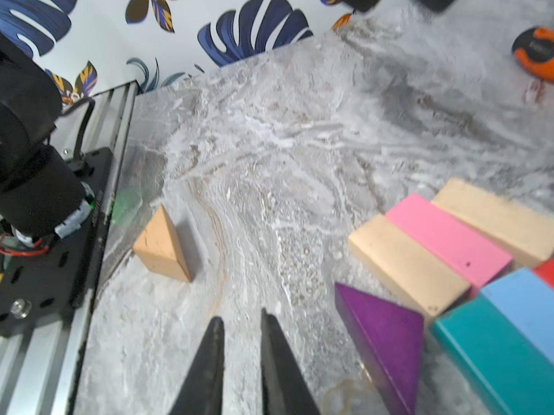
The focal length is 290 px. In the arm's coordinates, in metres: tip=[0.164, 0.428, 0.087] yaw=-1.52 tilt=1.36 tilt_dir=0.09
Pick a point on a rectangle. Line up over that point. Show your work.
Rectangle: at (477, 261)
Spot straight below the gripper: (277, 406)
Offset right in the image: about 0.117 m
Offset up in the image: about 0.052 m
Image right, in the arm's axes = (cos(yaw), sin(yaw)) = (cos(-1.52), sin(-1.52)) = (0.051, -0.999)
Image up, in the arm's axes = (-sin(yaw), cos(yaw)) = (0.999, 0.051)
Move = offset right * image right + offset up * image up = 0.117 * (0.051, -0.999) + 0.052 * (0.999, 0.051) = (0.058, -0.114) m
Target = tip + move = (0.164, 0.428) + (0.058, -0.114) = (0.222, 0.314) m
Length of the move = sqrt(0.058^2 + (-0.114)^2) = 0.128 m
Lined up before the move (within 0.02 m)? 0.128 >= 0.02, so no
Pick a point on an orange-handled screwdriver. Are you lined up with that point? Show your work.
Orange-handled screwdriver: at (552, 53)
Spot straight below the gripper: (277, 406)
Offset right in the image: about 0.268 m
Offset up in the image: about 0.219 m
Image right, in the arm's axes = (cos(yaw), sin(yaw)) = (cos(-1.52), sin(-1.52)) = (0.051, -0.999)
Image up, in the arm's axes = (-sin(yaw), cos(yaw)) = (0.999, 0.051)
Move = offset right * image right + offset up * image up = 0.268 * (0.051, -0.999) + 0.219 * (0.999, 0.051) = (0.232, -0.257) m
Target = tip + move = (0.164, 0.428) + (0.232, -0.257) = (0.396, 0.171) m
Length of the move = sqrt(0.232^2 + (-0.257)^2) = 0.346 m
Lined up (within 0.02 m)? 0.346 >= 0.02, so no
